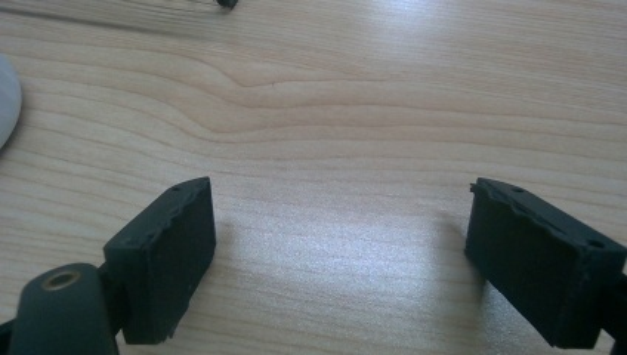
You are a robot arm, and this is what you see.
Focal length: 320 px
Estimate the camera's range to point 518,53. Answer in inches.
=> 5.7 inches.
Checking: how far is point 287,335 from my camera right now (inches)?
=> 3.6 inches.
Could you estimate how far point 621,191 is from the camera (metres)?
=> 0.112 metres.
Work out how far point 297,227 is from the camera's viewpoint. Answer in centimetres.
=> 10.6 centimetres.
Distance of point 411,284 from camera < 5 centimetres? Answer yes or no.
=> No.
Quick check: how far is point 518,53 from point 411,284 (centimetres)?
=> 11.8 centimetres.
